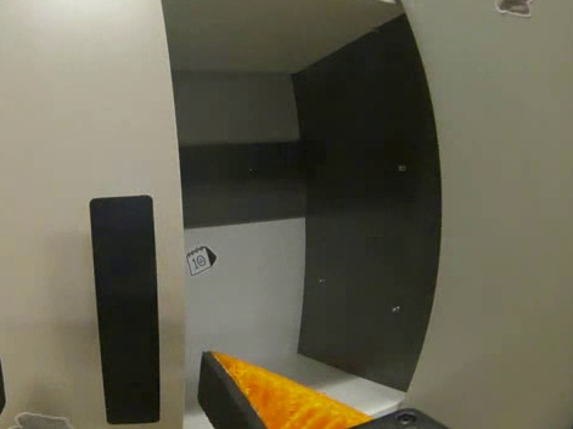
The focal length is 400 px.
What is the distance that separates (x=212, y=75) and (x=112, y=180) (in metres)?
0.355

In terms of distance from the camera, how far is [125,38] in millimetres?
195

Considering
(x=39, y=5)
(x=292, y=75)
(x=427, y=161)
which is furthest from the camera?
(x=292, y=75)

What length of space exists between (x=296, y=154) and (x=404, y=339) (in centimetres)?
31.9

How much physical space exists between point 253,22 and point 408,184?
232 mm

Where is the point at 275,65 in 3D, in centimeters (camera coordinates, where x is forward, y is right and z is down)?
(49.5, 0.0, -22.3)

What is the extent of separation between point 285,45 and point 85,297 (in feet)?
1.237

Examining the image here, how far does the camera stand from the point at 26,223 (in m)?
0.170

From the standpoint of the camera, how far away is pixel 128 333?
0.612 feet

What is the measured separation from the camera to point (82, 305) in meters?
0.189

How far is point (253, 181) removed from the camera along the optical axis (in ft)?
1.741

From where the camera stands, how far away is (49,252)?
7.00 inches

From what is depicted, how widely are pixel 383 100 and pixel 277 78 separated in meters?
0.204

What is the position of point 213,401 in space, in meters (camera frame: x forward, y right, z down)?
(0.137, -0.021, 0.084)

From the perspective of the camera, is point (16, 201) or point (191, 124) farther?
point (191, 124)

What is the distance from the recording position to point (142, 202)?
0.187 meters

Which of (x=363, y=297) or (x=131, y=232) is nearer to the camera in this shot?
(x=131, y=232)

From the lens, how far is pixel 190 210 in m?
0.485

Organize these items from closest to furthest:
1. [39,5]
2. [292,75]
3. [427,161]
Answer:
[39,5] < [427,161] < [292,75]

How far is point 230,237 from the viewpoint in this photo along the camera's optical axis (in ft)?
1.699

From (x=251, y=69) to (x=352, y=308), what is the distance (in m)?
0.373

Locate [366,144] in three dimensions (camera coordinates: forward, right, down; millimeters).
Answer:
(432, 95, -85)

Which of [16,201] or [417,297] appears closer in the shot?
[16,201]
